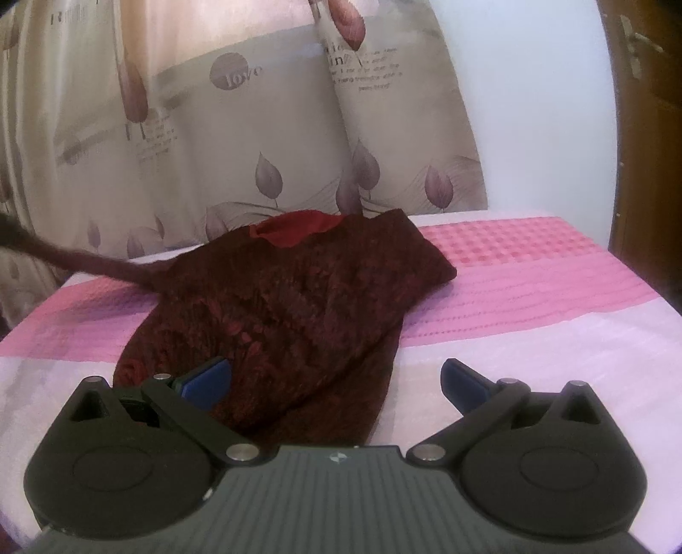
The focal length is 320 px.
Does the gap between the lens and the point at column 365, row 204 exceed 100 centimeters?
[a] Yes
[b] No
[b] No
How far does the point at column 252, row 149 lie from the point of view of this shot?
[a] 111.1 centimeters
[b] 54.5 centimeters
[b] 54.5 centimeters
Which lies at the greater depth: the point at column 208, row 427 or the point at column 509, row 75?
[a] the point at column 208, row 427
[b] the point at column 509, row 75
[b] the point at column 509, row 75
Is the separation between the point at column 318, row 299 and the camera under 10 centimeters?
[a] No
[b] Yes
[a] No
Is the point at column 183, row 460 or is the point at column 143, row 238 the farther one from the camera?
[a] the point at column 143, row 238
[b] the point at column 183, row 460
[a] the point at column 143, row 238
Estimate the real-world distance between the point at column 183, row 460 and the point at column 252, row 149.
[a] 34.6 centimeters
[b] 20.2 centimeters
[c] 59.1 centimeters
[c] 59.1 centimeters
